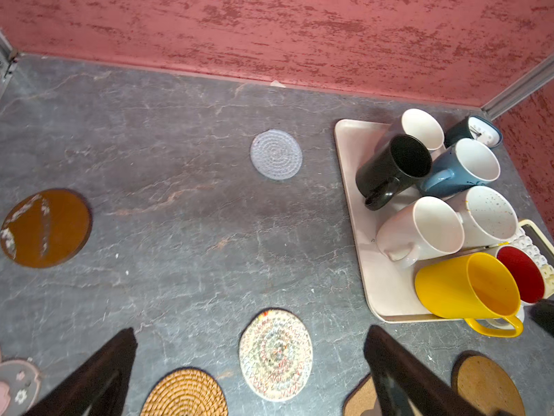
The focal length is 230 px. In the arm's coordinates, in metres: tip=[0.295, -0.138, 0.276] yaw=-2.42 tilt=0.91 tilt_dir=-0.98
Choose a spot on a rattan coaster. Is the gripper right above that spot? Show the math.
Rattan coaster: at (187, 393)
Where the gripper would land: (217, 329)
Error right in the image ≈ -0.035 m
Error up in the image ≈ -0.069 m
Image right, in the arm's axes = (cos(yaw), sin(yaw)) = (cos(-2.42), sin(-2.42)) = (-0.751, -0.661)
Image up, in the arm's axes = (-sin(yaw), cos(yaw)) = (0.661, -0.751)
Move = error right · image right + error up · image up = -0.035 · (-0.751, -0.661) + (-0.069) · (0.661, -0.751) = (-0.019, 0.075) m
Target = tip + move = (0.295, -0.138) + (-0.019, 0.075) = (0.276, -0.063) m
Distance to move = √((-0.019)² + 0.075²) = 0.077 m
Lined up (within 0.02 m)? 0.077 ≥ 0.02, so no
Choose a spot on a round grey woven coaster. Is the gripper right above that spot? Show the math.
Round grey woven coaster: at (277, 158)
Where the gripper would land: (217, 329)
Error right in the image ≈ 0.101 m
Error up in the image ≈ 0.276 m
Image right, in the arm's axes = (cos(yaw), sin(yaw)) = (cos(-2.42), sin(-2.42)) = (-0.751, -0.661)
Image up, in the arm's axes = (-sin(yaw), cos(yaw)) = (0.661, -0.751)
Move = error right · image right + error up · image up = 0.101 · (-0.751, -0.661) + 0.276 · (0.661, -0.751) = (0.107, -0.274) m
Target = tip + move = (0.295, -0.138) + (0.107, -0.274) = (0.402, -0.412) m
Distance to move = √(0.107² + (-0.274)²) = 0.294 m
Lined up (within 0.02 m)? 0.294 ≥ 0.02, so no
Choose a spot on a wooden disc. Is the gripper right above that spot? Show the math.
Wooden disc: at (46, 228)
Where the gripper would land: (217, 329)
Error right in the image ≈ -0.251 m
Error up in the image ≈ 0.125 m
Image right, in the arm's axes = (cos(yaw), sin(yaw)) = (cos(-2.42), sin(-2.42)) = (-0.751, -0.661)
Image up, in the arm's axes = (-sin(yaw), cos(yaw)) = (0.661, -0.751)
Move = error right · image right + error up · image up = -0.251 · (-0.751, -0.661) + 0.125 · (0.661, -0.751) = (0.271, 0.072) m
Target = tip + move = (0.295, -0.138) + (0.271, 0.072) = (0.566, -0.066) m
Distance to move = √(0.271² + 0.072²) = 0.280 m
Lined up (within 0.02 m)? 0.280 ≥ 0.02, so no
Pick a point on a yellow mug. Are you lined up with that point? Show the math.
Yellow mug: at (466, 286)
Where the gripper would land: (217, 329)
Error right in the image ≈ 0.325 m
Error up in the image ≈ 0.044 m
Image right, in the arm's axes = (cos(yaw), sin(yaw)) = (cos(-2.42), sin(-2.42)) = (-0.751, -0.661)
Image up, in the arm's axes = (-sin(yaw), cos(yaw)) = (0.661, -0.751)
Move = error right · image right + error up · image up = 0.325 · (-0.751, -0.661) + 0.044 · (0.661, -0.751) = (-0.215, -0.248) m
Target = tip + move = (0.295, -0.138) + (-0.215, -0.248) = (0.080, -0.386) m
Distance to move = √((-0.215)² + (-0.248)²) = 0.328 m
Lined up (within 0.02 m)? 0.328 ≥ 0.02, so no
